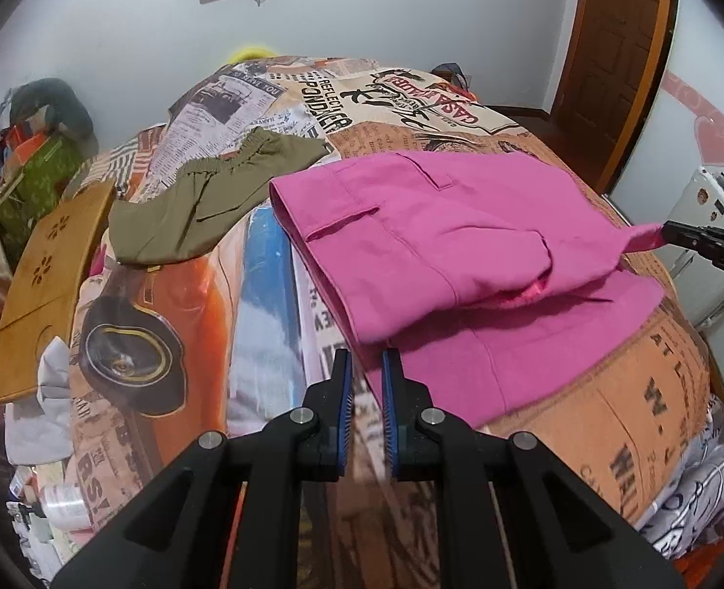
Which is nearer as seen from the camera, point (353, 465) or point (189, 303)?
point (353, 465)

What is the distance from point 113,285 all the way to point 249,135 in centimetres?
31.2

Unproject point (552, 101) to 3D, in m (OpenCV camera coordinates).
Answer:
(1.480, -1.481, 1.598)

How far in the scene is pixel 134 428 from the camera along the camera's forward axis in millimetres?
180

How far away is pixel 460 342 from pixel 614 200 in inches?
61.83

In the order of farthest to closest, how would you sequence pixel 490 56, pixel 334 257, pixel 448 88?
1. pixel 490 56
2. pixel 448 88
3. pixel 334 257

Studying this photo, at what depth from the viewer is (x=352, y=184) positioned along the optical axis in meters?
0.19

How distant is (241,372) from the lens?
0.513 ft

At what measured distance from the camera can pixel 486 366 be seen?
112 mm

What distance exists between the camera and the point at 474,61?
51.86 inches

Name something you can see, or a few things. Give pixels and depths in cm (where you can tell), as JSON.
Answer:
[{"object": "printed bedspread", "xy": [279, 320], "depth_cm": 16.9}, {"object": "pink pants", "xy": [440, 242], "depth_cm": 14.4}, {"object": "wooden lap tray", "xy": [46, 281]}, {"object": "door", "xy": [610, 67]}]

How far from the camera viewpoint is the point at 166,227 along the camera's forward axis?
31.8 cm

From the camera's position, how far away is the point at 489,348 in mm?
117

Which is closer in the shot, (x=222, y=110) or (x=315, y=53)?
(x=222, y=110)

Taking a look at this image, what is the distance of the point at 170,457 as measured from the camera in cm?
17.3

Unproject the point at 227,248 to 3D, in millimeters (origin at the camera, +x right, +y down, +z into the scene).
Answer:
(-130, -44, 265)

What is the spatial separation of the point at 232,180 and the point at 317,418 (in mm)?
400

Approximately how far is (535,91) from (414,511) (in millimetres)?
2547
